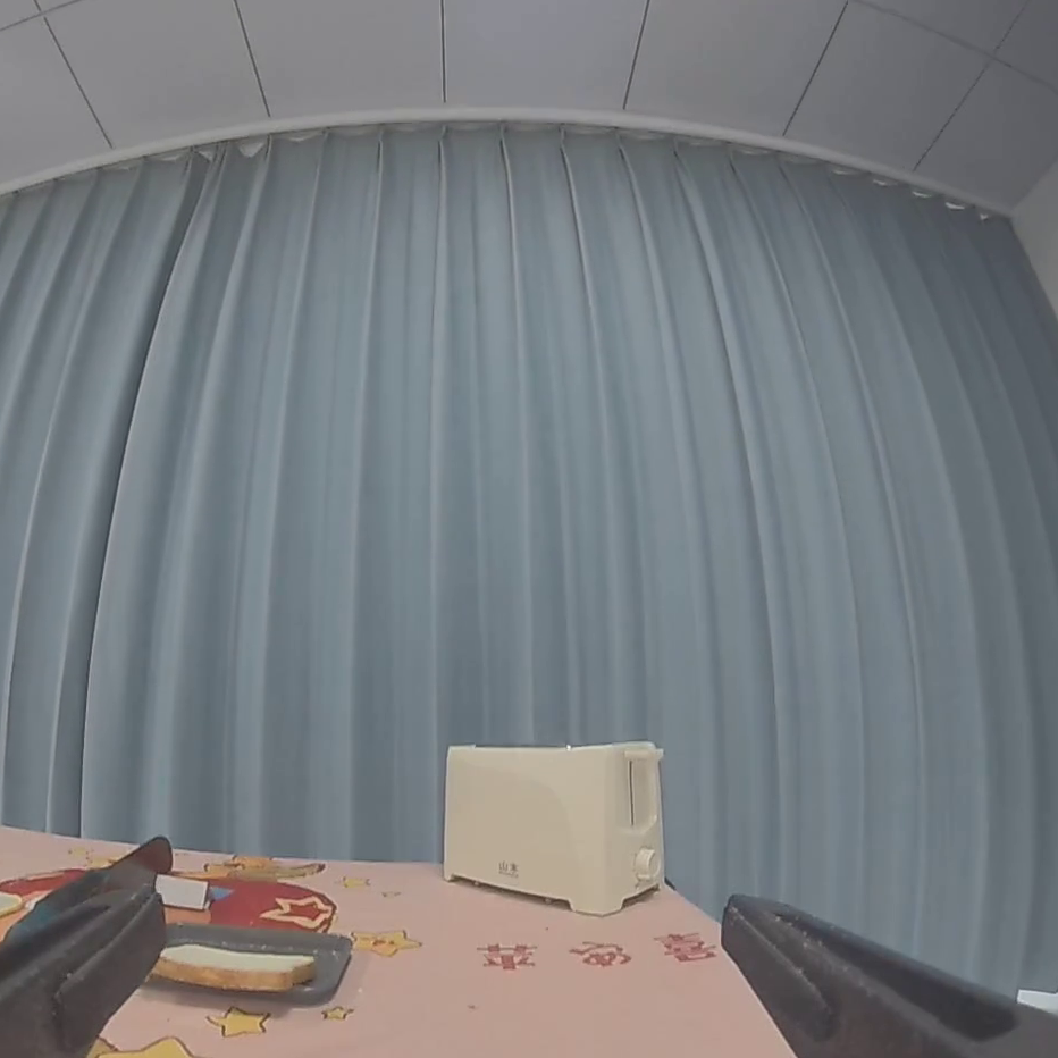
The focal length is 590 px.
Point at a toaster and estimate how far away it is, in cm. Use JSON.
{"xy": [553, 826], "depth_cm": 54.3}
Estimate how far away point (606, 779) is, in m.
0.529
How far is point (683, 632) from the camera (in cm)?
124.0
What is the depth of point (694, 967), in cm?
36.7
